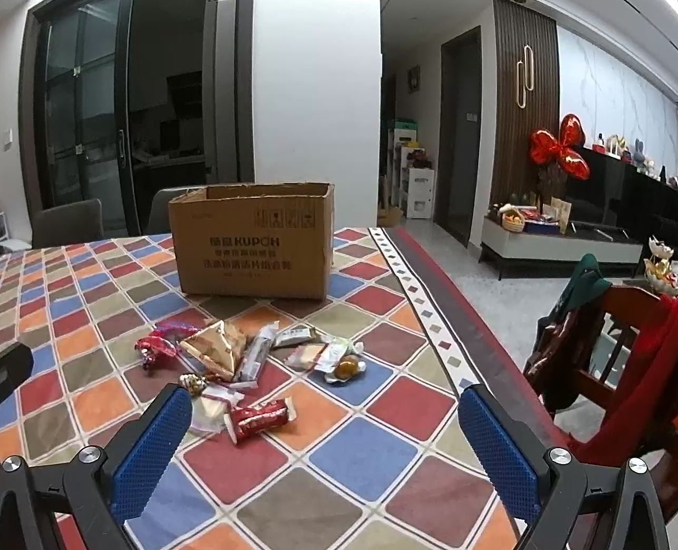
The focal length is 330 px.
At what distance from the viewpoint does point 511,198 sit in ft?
7.547

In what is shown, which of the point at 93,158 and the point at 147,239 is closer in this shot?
the point at 147,239

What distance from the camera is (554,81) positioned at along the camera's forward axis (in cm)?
190.8

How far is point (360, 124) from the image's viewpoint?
1403 millimetres

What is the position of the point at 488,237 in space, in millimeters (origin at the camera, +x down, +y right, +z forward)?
(-303, 1179, 2376)

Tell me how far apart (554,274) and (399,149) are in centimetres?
242.7

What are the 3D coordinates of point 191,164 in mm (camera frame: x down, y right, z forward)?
(-1225, -1590, 3144)

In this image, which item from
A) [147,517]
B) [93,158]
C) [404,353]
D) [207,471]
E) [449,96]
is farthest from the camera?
[449,96]

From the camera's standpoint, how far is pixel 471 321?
41.8cm

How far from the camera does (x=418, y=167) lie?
353.3 centimetres

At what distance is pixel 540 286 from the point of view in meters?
2.162

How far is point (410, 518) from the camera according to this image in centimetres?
18.2

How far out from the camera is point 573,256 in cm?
218.8

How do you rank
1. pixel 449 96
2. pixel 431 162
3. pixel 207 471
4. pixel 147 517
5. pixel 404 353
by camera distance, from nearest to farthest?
pixel 147 517 < pixel 207 471 < pixel 404 353 < pixel 449 96 < pixel 431 162

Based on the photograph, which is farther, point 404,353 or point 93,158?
point 93,158

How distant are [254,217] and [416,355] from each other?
10.53 inches

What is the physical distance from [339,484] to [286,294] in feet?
0.963

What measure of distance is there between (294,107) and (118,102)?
99.3cm

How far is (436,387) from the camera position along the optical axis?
0.310 meters

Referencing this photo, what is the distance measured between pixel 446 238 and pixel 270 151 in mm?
2190

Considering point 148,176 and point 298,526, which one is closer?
point 298,526

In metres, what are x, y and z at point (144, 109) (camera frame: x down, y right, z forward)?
(-1.958, -2.221, 2.938)

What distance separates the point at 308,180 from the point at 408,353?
127.4cm
